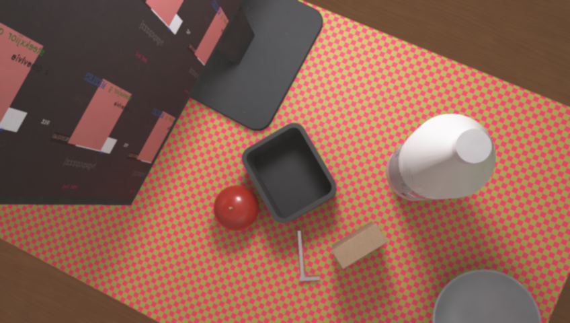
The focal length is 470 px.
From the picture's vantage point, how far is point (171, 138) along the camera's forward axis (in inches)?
29.98

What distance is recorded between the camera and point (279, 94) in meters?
0.738

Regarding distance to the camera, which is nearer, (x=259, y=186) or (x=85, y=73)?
(x=85, y=73)

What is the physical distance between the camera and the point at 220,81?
0.751 metres

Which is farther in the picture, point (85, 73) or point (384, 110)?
point (384, 110)

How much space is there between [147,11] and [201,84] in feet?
1.077

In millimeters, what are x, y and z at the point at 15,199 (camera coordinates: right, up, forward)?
(-223, -31, 385)

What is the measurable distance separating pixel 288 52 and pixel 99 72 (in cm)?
39.0

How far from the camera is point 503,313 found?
0.676 m

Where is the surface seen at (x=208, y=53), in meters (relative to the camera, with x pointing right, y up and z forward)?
(-0.098, 0.138, 0.595)

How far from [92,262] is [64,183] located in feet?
1.198

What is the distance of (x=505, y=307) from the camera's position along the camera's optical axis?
2.219 feet

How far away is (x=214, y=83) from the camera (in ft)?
2.468

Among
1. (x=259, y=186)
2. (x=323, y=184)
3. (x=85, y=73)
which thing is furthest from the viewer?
(x=323, y=184)

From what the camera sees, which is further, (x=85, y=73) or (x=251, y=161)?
(x=251, y=161)

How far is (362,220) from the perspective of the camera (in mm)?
715

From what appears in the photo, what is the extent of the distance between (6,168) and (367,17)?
151.8cm

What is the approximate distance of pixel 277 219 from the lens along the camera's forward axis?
0.665m

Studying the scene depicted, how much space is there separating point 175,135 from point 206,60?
0.652ft

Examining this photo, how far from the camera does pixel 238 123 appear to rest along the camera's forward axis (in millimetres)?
748

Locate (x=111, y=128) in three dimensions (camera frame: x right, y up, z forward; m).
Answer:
(-0.174, 0.033, 0.467)

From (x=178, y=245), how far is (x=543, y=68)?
1435 millimetres

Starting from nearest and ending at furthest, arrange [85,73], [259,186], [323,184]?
[85,73] < [259,186] < [323,184]
